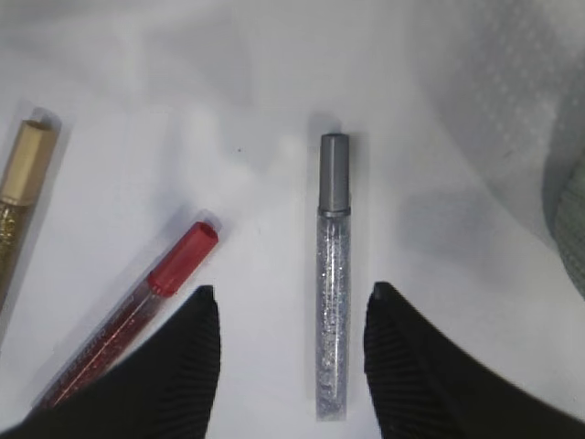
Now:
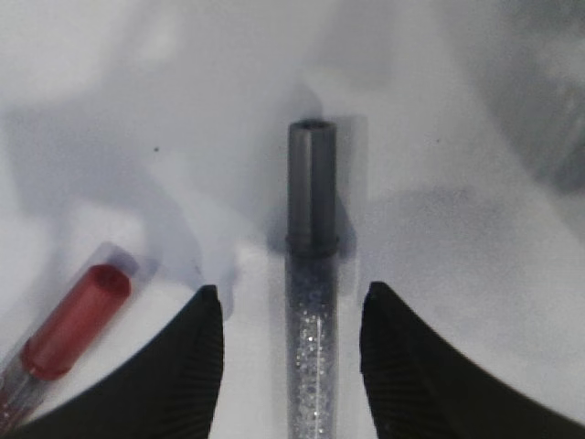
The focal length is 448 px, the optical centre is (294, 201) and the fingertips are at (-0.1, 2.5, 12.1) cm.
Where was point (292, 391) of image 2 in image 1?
[319, 313]
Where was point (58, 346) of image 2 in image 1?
[172, 272]
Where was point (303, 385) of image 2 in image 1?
[327, 308]
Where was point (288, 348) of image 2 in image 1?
[317, 278]
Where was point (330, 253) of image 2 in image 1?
[346, 215]
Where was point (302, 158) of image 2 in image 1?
[328, 154]
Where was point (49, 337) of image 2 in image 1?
[167, 266]
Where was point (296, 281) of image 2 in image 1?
[323, 233]
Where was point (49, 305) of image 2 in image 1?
[171, 244]
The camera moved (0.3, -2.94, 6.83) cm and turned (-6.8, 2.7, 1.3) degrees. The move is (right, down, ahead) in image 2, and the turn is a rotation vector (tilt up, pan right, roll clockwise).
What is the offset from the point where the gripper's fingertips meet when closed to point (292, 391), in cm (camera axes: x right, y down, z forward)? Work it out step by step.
Same point in image 1: (319, 313)
Lens distortion: small
With the camera's turn undone = (319, 313) rotated by (6.8, -2.7, -1.3) degrees = (299, 257)
Shift in y = 257 - 391 = -134 px
Pixels from centre = 257 - 201 = 56 px
Depth = (focal length * move down - pixels from centre * move ahead) / shift = (448 * (-2.94) - 56 * 6.83) / (-134) = (-1317.12 - 382.48) / (-134) = -1699.6 / (-134) = 12.7 cm
Right of the camera = (x - centre x) * depth / focal length = (292 - 294) * 12.7 / 448 = -0.1 cm
Down from the camera = (y - centre y) * depth / focal length = (391 - 201) * 12.7 / 448 = 5.4 cm
Offset = (right, down, depth) - fingertips = (-0.1, 5.4, 12.7) - (-0.1, 2.5, 12.1) = (0.0, 2.9, 0.6) cm
Between the fingers? no
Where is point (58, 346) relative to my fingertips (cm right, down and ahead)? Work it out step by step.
Same point in image 1: (172, 272)
Lens distortion: small
With the camera's turn undone = (172, 272) rotated by (6.8, -2.7, -1.3) degrees = (152, 222)
Shift in y = 222 - 346 = -124 px
Pixels from centre = 222 - 201 = 21 px
Depth = (focal length * move down - pixels from centre * move ahead) / shift = (448 * (-2.94) - 21 * 6.83) / (-124) = (-1317.12 - 143.43) / (-124) = -1460.55 / (-124) = 11.8 cm
Right of the camera = (x - centre x) * depth / focal length = (58 - 294) * 11.8 / 448 = -6.2 cm
Down from the camera = (y - centre y) * depth / focal length = (346 - 201) * 11.8 / 448 = 3.8 cm
Offset = (right, down, depth) - fingertips = (-6.2, 3.8, 11.8) - (-0.1, 2.5, 12.1) = (-6.1, 1.3, -0.3) cm
Between the fingers? no
